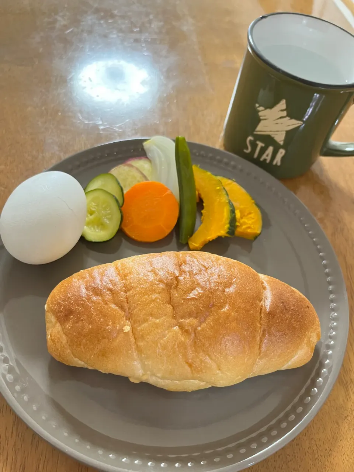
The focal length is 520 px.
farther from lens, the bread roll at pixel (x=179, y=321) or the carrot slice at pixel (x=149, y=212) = The carrot slice
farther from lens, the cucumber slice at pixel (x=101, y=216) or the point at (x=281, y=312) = The cucumber slice at pixel (x=101, y=216)
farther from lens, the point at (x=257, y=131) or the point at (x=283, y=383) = The point at (x=257, y=131)
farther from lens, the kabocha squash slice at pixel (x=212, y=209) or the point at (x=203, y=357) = The kabocha squash slice at pixel (x=212, y=209)
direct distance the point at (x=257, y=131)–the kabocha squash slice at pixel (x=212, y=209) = 5.7 cm
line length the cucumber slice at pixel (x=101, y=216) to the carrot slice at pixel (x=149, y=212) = 2.8 cm
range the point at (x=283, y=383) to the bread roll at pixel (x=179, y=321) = 6.4 cm
